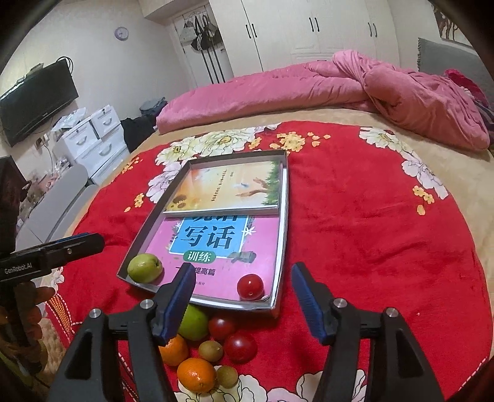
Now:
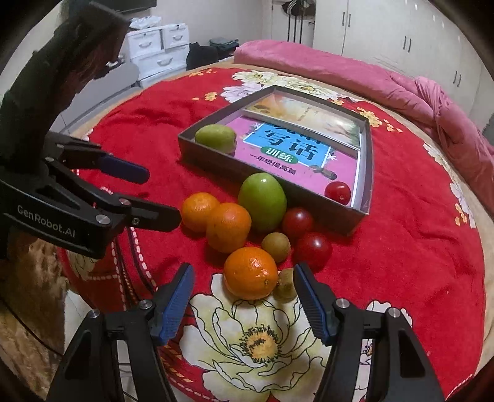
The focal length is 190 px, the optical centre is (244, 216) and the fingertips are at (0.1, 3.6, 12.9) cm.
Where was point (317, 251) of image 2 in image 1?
[239, 349]
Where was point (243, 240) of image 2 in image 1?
[182, 356]
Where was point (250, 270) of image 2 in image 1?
[189, 379]
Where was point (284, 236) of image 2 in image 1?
[212, 343]
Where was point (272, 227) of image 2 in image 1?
[202, 337]
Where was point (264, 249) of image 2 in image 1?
[199, 356]
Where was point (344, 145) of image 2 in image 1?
[259, 209]
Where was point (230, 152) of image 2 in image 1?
[159, 274]
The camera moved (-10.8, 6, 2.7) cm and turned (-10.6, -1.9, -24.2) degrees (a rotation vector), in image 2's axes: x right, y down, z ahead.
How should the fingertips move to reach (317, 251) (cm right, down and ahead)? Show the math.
In image 1: (239, 349)
Lens distortion: too large to triangulate
Estimated depth ≈ 14.6 cm
Right of the camera ≈ 6.0 cm
Down from the camera ≈ 2.9 cm
From the fingertips = (right, down, depth) - fingertips = (6.0, 2.9, 14.6) - (0.1, 3.6, 12.9) = (5.9, -0.7, 1.7) cm
Is that point where the fingertips would close? no
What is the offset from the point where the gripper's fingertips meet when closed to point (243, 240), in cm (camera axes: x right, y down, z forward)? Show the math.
In image 1: (182, 356)
Lens distortion: too large to triangulate
Estimated depth ≈ 14.7 cm
Right of the camera = (x - centre x) * depth / focal length = (243 - 244) * 14.7 / 190 = -0.1 cm
Down from the camera = (y - centre y) * depth / focal length = (240 - 216) * 14.7 / 190 = 1.9 cm
From the fingertips = (right, down, depth) - fingertips = (-0.1, 1.9, 14.7) - (0.1, 3.6, 12.9) = (-0.2, -1.7, 1.8) cm
Is that point where the fingertips would close? no
